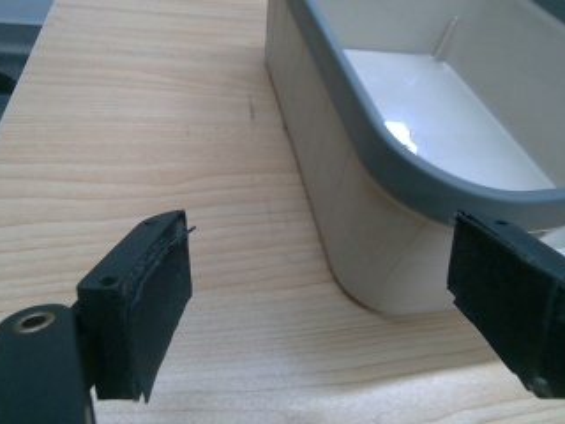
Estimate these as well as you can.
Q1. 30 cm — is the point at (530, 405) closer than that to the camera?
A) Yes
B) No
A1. A

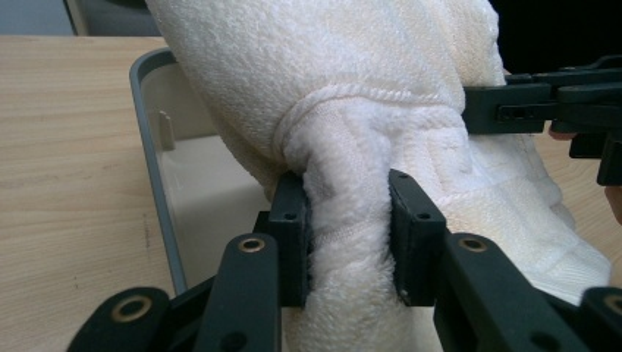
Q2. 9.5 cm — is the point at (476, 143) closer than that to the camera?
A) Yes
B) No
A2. B

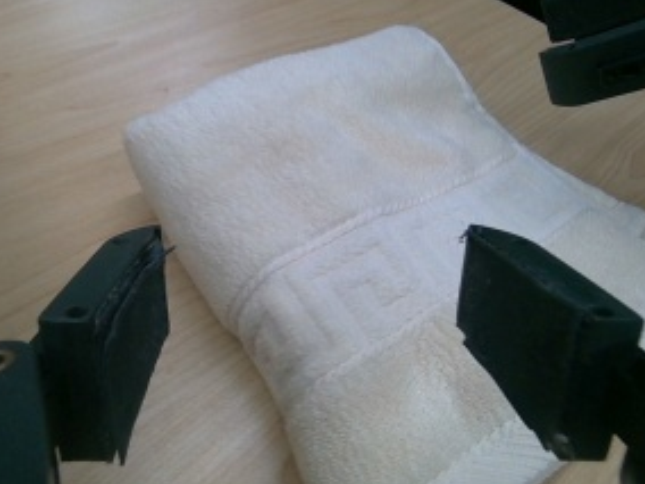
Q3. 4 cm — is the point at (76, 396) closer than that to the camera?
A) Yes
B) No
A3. B

